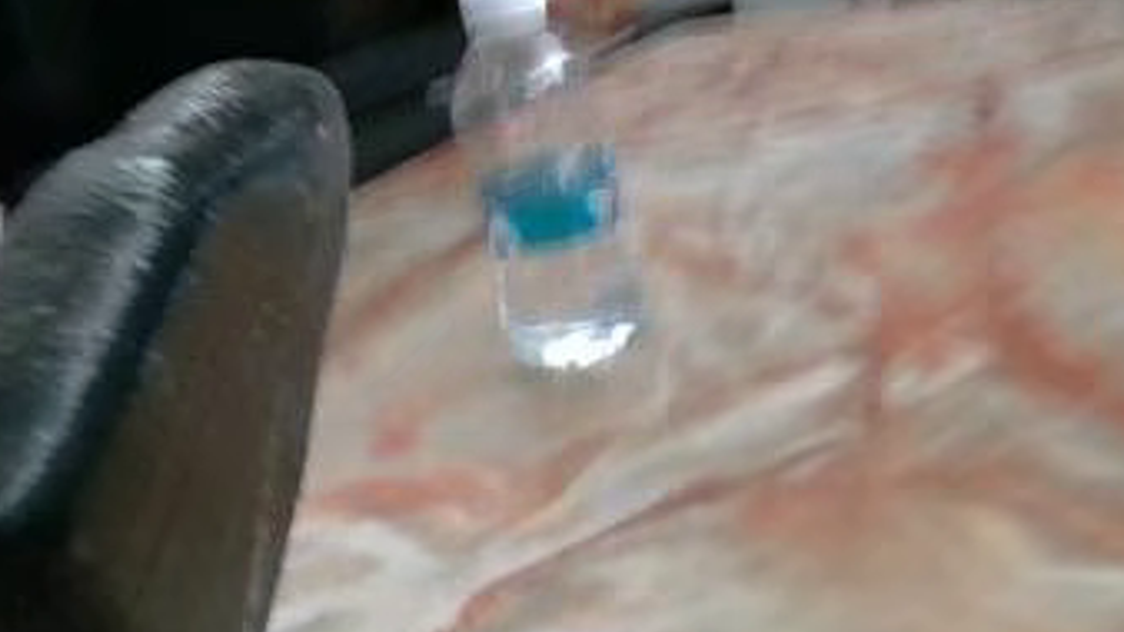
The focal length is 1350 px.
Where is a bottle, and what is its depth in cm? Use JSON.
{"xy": [547, 171], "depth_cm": 46.0}
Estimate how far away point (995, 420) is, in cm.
38.3
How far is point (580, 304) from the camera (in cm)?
47.5
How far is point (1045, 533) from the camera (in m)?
0.325
